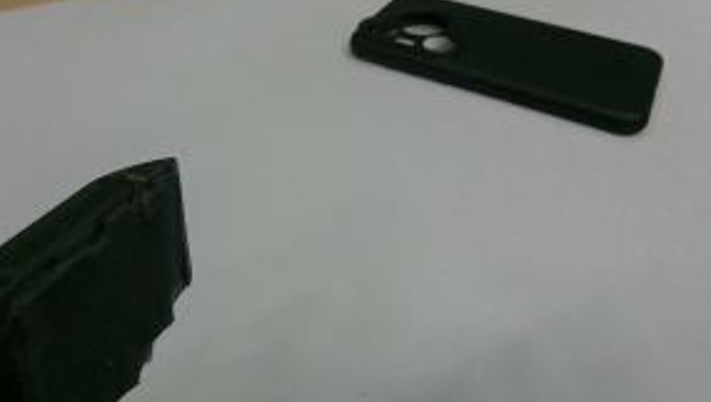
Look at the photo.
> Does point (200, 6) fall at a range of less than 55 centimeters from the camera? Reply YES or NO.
YES
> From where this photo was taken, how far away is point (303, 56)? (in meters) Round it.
0.31 meters
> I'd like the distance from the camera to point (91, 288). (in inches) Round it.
3 inches
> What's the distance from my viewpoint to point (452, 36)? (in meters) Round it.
0.30 meters
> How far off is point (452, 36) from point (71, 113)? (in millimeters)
202 millimeters
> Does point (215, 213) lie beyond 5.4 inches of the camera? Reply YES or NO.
YES
